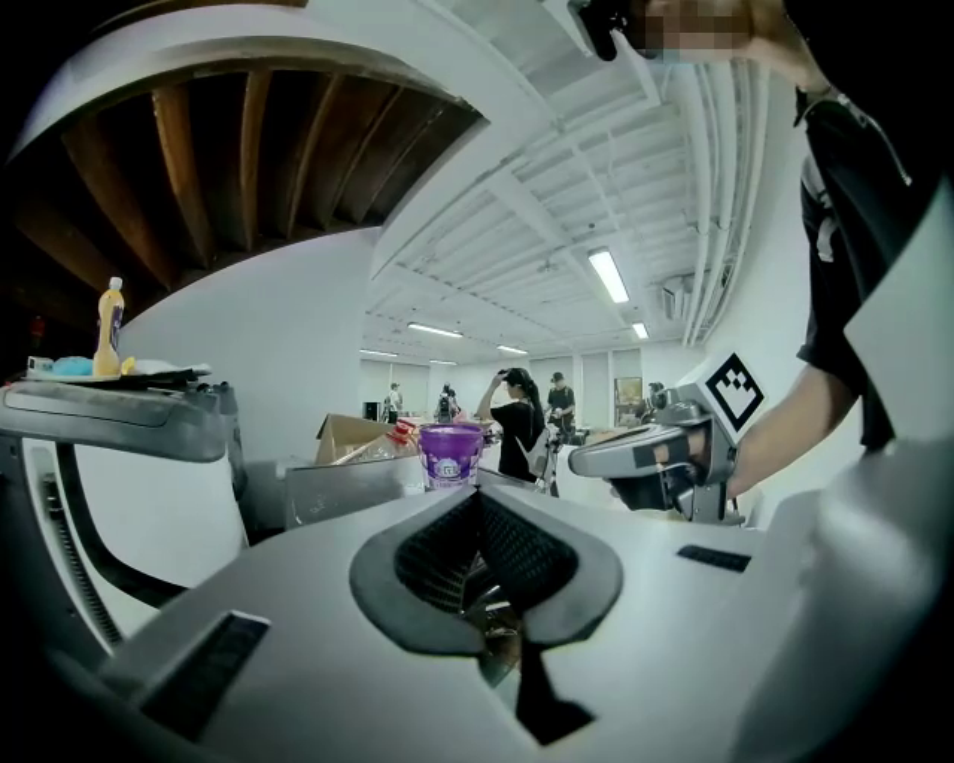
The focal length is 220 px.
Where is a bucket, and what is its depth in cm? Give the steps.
Location: (450, 452)
Edge pixels: (421, 456), (479, 456)
Span in the image = 479 − 421 = 58 px
True span ≈ 13.9 cm
Distance = focal length × true span ÷ span in the image = 220 × 13.9 ÷ 58 = 52.7 cm
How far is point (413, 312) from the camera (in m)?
4.012
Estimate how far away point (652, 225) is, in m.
1.557
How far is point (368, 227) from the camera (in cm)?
156.4
